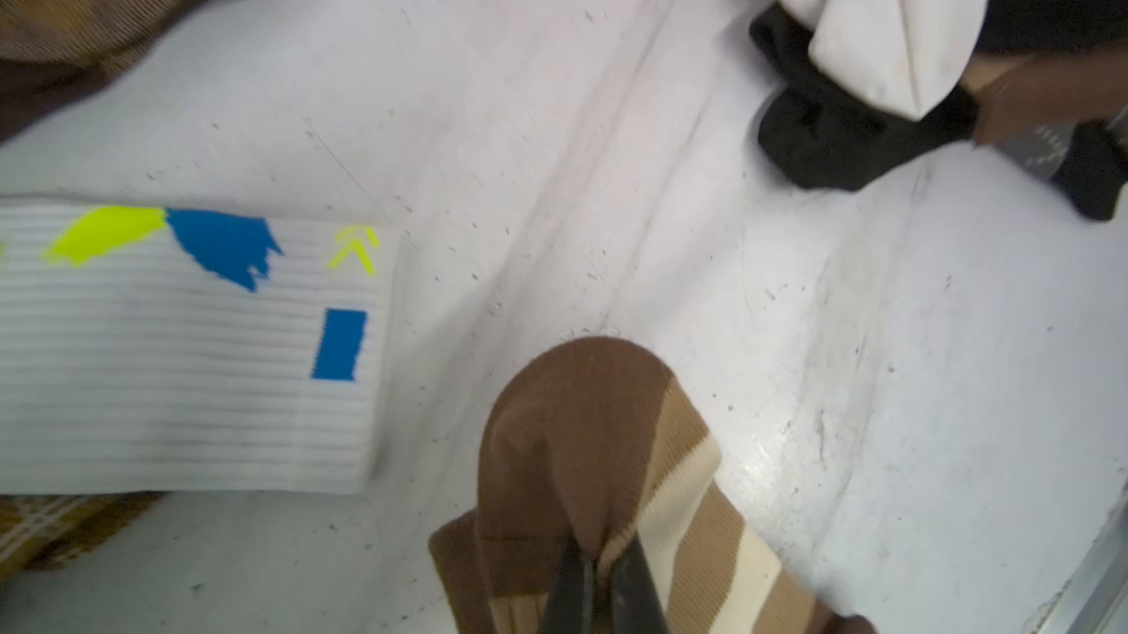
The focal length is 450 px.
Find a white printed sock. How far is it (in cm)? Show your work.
Position in the image: (138, 359)
Opposite edges: (163, 490), (165, 207)
Size in the image = √((165 − 163)² + (490 − 207)²) = 283 px
True size ≈ 8.2 cm
Depth = focal length × true size / size in the image = 450 × 8.2 / 283 = 13.0 cm
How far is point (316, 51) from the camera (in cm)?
17.2
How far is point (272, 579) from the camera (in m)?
0.145
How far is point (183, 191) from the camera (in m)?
0.160
